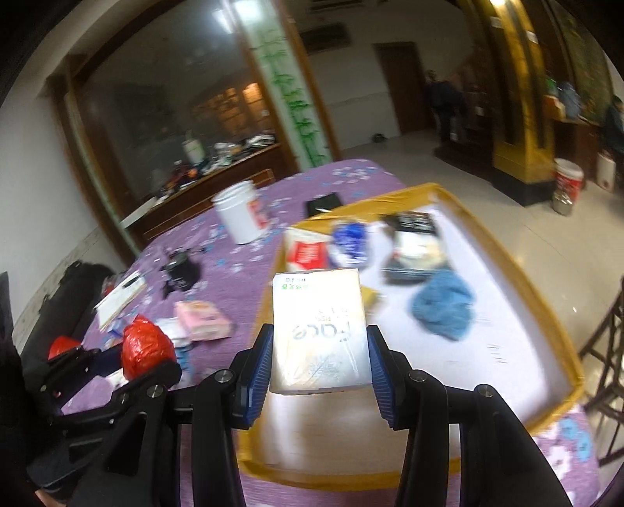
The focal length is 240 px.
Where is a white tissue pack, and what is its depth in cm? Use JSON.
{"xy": [319, 331], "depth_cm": 10.9}
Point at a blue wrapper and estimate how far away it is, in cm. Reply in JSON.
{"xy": [349, 238], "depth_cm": 28.7}
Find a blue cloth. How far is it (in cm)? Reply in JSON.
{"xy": [444, 304], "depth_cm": 16.3}
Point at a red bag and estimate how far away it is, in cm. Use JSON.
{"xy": [146, 346], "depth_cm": 10.1}
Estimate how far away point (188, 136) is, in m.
1.19
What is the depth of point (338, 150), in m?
1.24
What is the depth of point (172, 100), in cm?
100.4
